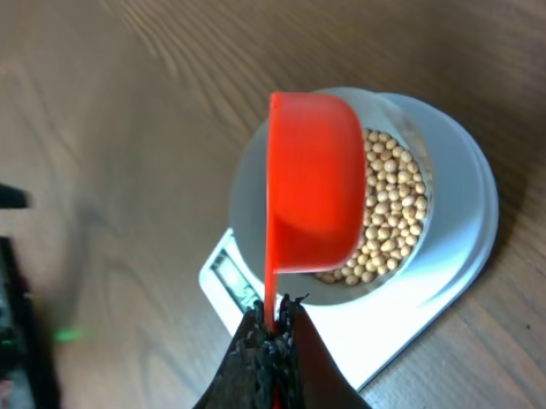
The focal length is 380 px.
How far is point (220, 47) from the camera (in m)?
0.390
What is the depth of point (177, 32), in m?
0.438
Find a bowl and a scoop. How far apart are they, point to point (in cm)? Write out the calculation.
Bowl: pixel (381, 116), depth ≈ 19.7 cm
Scoop: pixel (316, 157), depth ≈ 10.7 cm
Gap across the image ≈ 5.8 cm
Depth gap = 19.7 - 10.7 = 9.0 cm
Distance = √(gap across the image² + depth gap²) = √(5.8² + 9.0²) = 10.7 cm
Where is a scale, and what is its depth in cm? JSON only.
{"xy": [369, 326], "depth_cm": 23.0}
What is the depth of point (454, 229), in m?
0.199
